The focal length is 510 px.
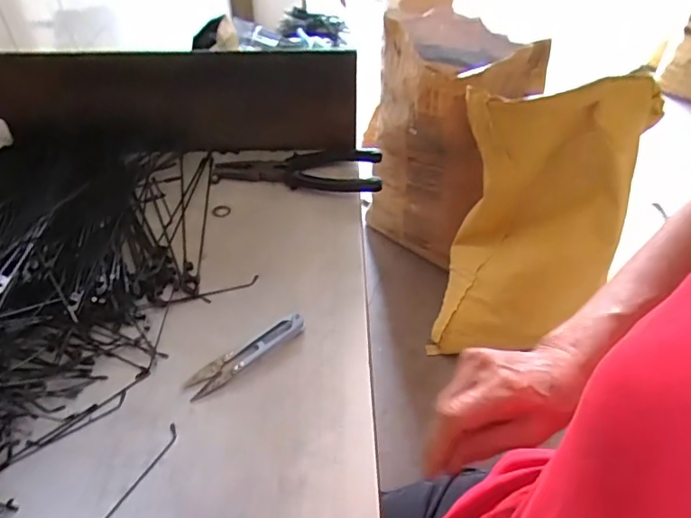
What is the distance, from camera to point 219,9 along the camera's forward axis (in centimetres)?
204.6

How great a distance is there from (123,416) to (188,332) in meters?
0.079

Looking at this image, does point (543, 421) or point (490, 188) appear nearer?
point (543, 421)

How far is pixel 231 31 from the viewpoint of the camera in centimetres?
100.9

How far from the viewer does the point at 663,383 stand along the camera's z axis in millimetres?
202

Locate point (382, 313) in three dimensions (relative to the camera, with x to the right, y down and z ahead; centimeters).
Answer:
(9.5, 14.2, 132.9)

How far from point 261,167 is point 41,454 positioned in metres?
0.325

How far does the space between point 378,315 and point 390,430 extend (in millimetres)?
305

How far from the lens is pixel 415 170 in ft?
4.063

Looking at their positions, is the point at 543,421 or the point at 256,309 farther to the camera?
the point at 256,309

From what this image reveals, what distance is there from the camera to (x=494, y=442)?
33.3 centimetres

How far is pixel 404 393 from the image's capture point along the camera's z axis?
46.70 inches

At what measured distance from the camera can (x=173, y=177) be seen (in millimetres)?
524

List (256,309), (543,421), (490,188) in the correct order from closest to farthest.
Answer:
(543,421), (256,309), (490,188)

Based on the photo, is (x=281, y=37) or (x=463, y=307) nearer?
(x=463, y=307)

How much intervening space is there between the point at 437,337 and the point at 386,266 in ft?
0.913

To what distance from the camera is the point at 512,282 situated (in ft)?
3.617

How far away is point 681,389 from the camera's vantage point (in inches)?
7.67

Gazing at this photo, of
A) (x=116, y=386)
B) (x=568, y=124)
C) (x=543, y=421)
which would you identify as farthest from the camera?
(x=568, y=124)

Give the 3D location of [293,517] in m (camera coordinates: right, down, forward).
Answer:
(-0.031, 0.157, 0.309)

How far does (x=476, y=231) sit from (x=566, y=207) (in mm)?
223

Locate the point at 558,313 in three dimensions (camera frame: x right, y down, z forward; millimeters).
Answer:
(465, 119, 1111)

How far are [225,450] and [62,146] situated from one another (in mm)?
402
